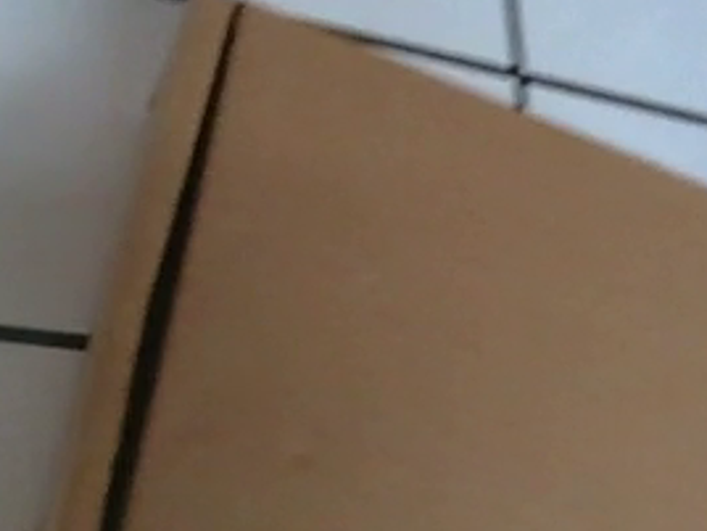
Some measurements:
Q: What depth does the camera see the point at column 576, row 225 at?
A: Somewhere near 23.2 centimeters.
Q: Depth ordering question: the point at column 191, row 460 in front of the point at column 465, row 291 relative to the camera?
A: yes
Q: Depth reading at the point at column 112, row 30?
A: The camera is 26.6 centimeters from the point at column 112, row 30.
Q: What's the distance to the point at column 254, row 283 from the camera position?
A: 19.6 centimeters or so.
Q: Camera-to-point at column 433, row 328 range?
A: 20.7 centimeters, roughly.
Q: What's the range from the camera to the point at column 468, row 447?
A: I'd estimate 20.1 centimeters.
Q: Please determine how far apart the point at column 576, row 225 and the point at column 191, row 460 are.
A: 10.3 centimeters
